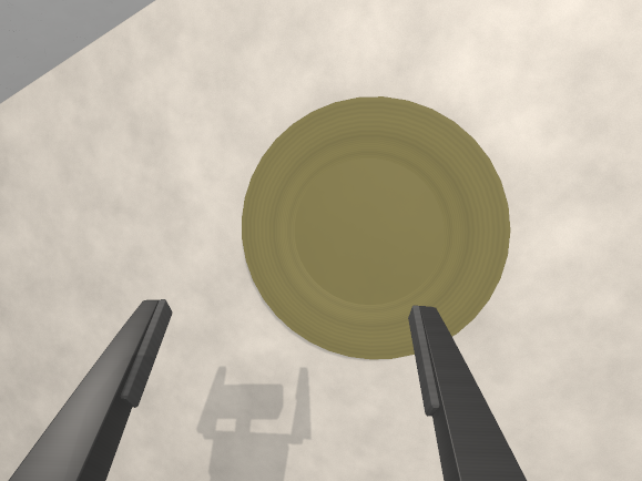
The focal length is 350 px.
**I need to know which is nearer the camera, the surface at (364, 17) or the surface at (47, 77).**
the surface at (364, 17)

**The plate at (374, 225) — depth? Answer in inches.**
about 13.3 inches

**Tell me how far into the scene the surface at (454, 123) sits, measured from the camera. Answer in inches.**
about 11.8 inches

